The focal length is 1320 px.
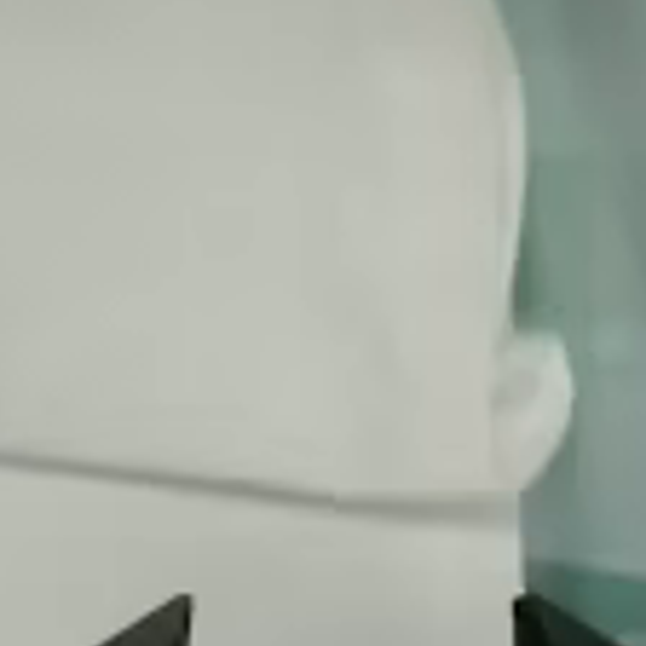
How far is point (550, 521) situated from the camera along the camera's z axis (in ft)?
0.84

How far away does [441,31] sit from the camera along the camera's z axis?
0.709 ft

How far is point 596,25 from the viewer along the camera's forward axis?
205mm

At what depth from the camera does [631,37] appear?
0.668 ft

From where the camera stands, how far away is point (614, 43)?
20.5 cm

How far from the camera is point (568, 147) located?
0.711 feet

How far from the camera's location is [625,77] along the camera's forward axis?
20.7 cm

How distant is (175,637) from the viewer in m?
0.17

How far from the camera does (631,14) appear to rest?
0.663 feet
